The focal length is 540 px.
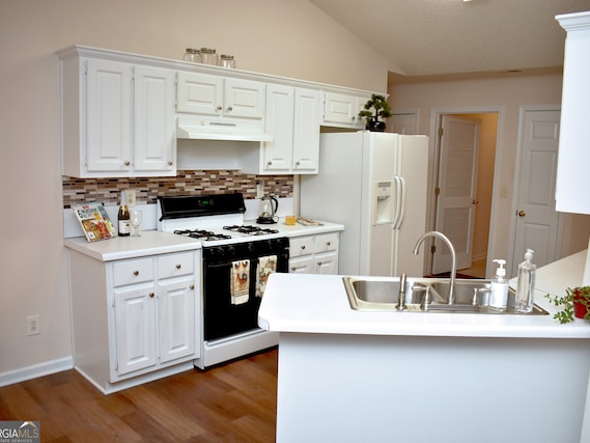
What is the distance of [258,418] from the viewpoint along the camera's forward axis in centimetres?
313

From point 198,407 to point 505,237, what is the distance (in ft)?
13.7

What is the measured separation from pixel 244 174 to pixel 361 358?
270 centimetres

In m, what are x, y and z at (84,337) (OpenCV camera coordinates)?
(-1.39, 0.77, 3.61)

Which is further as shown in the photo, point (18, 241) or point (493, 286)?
point (18, 241)

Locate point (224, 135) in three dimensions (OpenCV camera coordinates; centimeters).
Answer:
(-51, -62, 391)

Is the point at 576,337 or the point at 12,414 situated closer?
the point at 576,337

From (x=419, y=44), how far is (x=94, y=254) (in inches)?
146

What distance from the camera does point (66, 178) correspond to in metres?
3.63

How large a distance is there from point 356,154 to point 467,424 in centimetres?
274

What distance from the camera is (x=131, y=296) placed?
335cm

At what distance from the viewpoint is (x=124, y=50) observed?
3.78 meters

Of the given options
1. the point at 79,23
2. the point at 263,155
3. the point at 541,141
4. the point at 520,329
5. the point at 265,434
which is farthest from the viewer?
the point at 541,141

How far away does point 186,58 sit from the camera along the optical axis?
3.92m

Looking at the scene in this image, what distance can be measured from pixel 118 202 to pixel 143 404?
1.41 meters

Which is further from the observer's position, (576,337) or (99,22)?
(99,22)

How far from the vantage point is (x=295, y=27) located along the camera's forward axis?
490 centimetres

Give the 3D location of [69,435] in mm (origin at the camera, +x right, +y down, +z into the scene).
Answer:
(-1202, 1142, 2919)

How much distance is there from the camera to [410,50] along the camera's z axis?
546 centimetres

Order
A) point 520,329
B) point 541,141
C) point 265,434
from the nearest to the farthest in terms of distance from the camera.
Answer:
point 520,329 → point 265,434 → point 541,141

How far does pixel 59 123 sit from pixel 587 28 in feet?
10.0

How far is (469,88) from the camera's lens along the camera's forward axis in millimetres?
6180

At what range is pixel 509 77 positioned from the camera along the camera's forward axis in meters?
5.83
